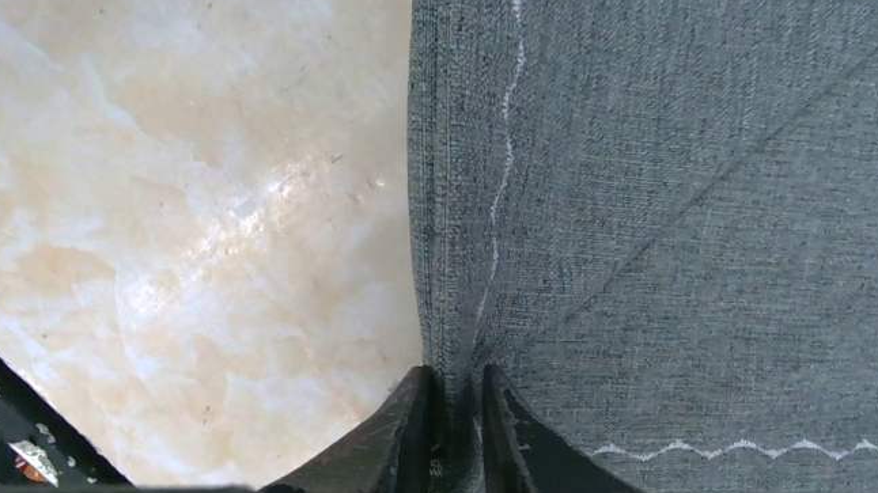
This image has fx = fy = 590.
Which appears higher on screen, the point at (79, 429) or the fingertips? the fingertips
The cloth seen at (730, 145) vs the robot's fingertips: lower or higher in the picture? higher
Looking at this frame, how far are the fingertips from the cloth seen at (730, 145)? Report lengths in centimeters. 10.8
